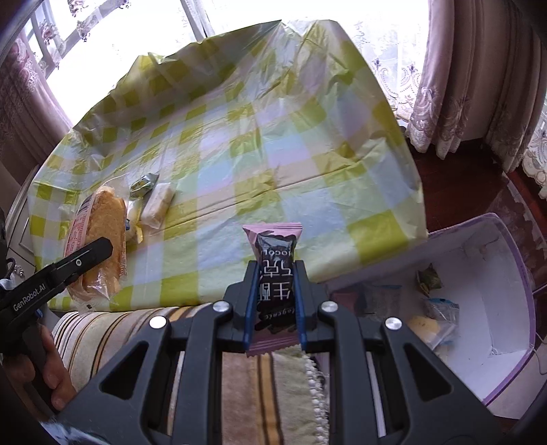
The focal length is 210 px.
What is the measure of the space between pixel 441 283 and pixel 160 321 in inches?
14.56

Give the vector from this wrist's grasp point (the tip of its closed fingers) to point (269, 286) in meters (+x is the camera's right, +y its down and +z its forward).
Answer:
(-0.005, 0.002, -0.023)

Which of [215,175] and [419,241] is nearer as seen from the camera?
[419,241]

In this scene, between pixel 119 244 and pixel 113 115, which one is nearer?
pixel 119 244

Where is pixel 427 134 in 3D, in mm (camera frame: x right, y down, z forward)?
(740, -387, 789)

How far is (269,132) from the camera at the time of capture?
323 mm

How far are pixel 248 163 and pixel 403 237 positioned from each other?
0.225 m

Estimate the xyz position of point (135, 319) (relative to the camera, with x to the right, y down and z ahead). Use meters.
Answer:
(-0.149, 0.112, 0.164)

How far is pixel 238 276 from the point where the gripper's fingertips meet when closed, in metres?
0.093

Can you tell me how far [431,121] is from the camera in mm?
717

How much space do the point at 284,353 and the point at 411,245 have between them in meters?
0.163

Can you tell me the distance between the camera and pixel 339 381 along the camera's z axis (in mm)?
45

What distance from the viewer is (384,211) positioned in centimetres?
21.0

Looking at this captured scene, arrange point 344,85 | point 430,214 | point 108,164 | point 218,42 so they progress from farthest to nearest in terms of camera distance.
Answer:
point 430,214 > point 108,164 > point 218,42 > point 344,85

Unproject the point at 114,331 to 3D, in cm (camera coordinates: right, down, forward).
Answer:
(-17.1, 12.5, 14.6)

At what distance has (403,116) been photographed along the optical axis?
3.038ft

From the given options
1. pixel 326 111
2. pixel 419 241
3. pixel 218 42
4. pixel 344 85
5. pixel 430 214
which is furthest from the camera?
pixel 430 214

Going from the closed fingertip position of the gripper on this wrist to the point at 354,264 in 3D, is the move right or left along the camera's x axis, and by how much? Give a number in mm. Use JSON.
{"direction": "right", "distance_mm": 75}

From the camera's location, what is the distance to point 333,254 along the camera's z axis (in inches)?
7.84

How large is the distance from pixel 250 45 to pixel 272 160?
42.6 centimetres

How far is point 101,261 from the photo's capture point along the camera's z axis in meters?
0.123

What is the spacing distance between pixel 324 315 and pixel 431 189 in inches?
44.09

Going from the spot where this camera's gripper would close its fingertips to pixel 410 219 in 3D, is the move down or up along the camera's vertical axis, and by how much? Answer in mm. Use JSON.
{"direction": "up", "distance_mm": 29}

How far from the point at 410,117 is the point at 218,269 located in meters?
1.137

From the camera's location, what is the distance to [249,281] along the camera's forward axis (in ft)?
0.328

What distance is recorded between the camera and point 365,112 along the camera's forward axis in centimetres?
23.0

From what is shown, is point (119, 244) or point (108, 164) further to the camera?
point (108, 164)
